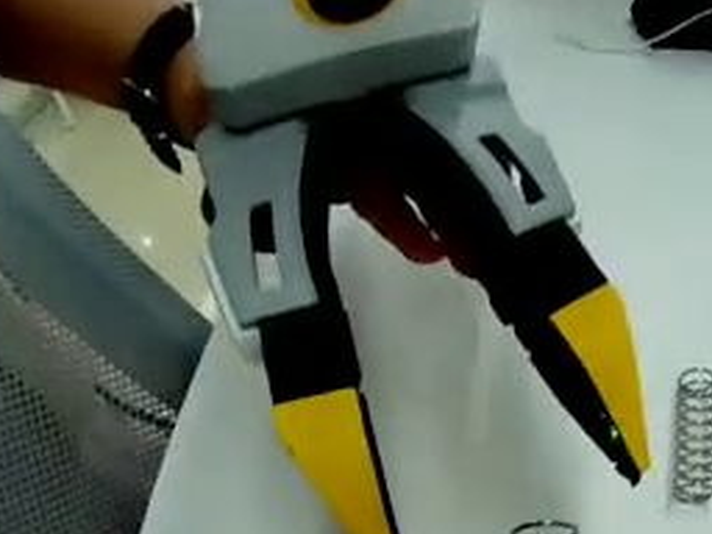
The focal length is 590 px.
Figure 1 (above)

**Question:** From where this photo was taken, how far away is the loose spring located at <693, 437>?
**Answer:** 7.1in

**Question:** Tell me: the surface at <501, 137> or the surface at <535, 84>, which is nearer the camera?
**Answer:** The surface at <501, 137>

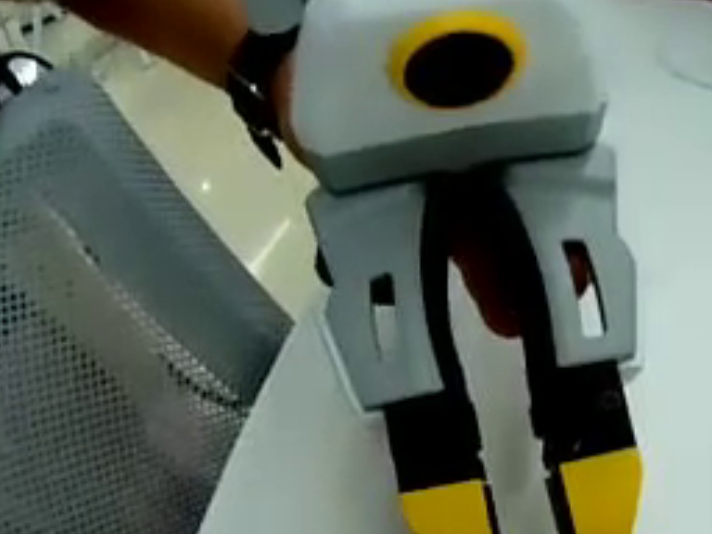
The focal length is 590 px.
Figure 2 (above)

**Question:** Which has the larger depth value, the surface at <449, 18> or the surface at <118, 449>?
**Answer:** The surface at <118, 449>

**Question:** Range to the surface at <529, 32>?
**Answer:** 4.3in

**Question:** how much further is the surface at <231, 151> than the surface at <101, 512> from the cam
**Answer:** 68.5in

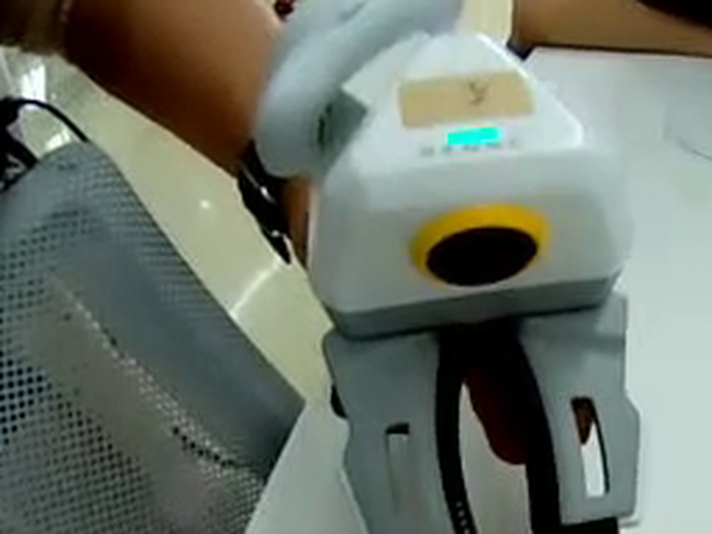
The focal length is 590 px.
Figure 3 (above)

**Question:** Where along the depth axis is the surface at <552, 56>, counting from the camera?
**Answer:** 21.7in

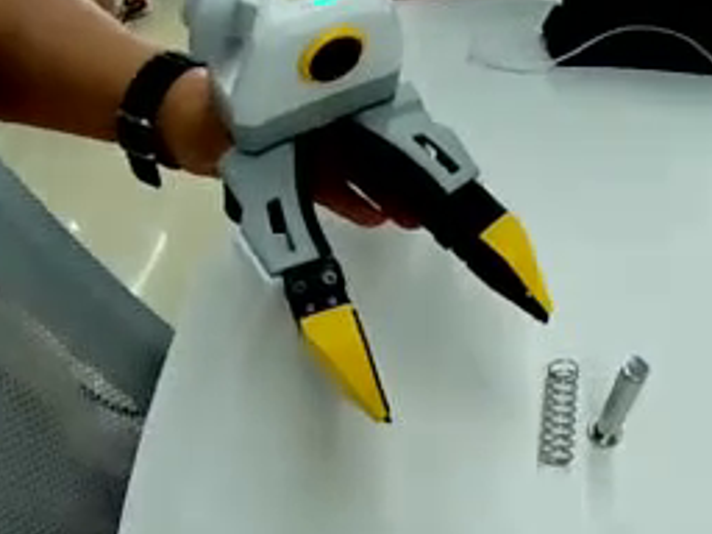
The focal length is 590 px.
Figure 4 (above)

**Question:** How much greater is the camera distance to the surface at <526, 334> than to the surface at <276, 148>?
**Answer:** 1.7in

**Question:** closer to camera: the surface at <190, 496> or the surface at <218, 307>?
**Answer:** The surface at <190, 496>

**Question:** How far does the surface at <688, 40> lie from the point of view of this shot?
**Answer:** 18.8in

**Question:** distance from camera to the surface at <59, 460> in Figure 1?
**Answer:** 9.2in

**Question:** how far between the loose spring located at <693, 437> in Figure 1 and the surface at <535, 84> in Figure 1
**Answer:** 11.2in

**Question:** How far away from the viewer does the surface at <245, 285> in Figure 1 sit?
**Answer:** 5.7in

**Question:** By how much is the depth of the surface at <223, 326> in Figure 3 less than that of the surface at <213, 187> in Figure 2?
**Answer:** 61.7in

